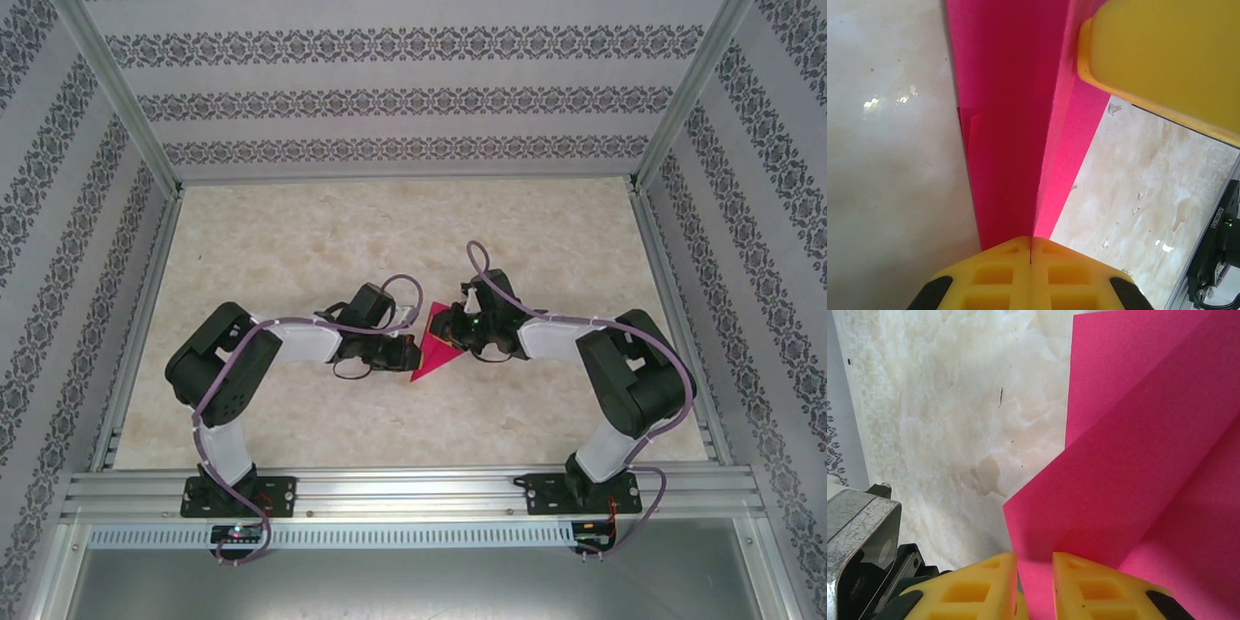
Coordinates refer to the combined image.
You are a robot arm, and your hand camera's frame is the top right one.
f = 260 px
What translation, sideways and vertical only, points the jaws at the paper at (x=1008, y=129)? left by 0.008 m and up by 0.043 m
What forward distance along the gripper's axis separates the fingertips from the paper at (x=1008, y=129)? approximately 0.012 m
